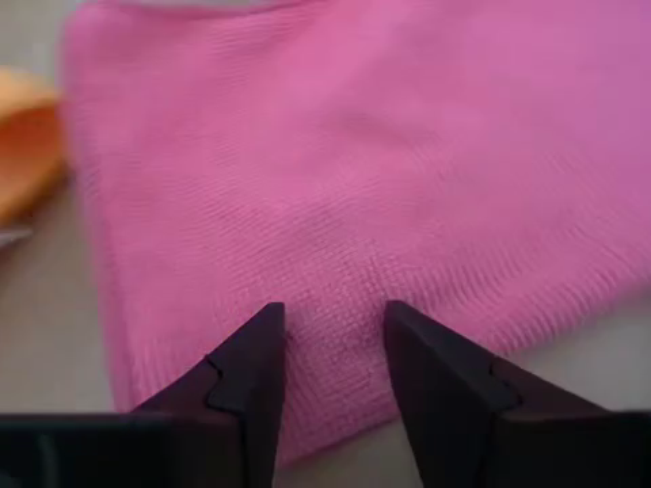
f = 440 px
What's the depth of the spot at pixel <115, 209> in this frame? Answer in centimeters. It's about 12.6 centimeters away.
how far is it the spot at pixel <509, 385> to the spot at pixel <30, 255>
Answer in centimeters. It's about 13.3 centimeters.
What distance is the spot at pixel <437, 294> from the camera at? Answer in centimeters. The depth is 11.1 centimeters.
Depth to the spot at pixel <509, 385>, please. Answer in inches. It's 2.6 inches away.
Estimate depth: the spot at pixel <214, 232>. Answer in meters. Roughly 0.121 meters.
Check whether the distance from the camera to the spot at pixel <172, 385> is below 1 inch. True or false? false
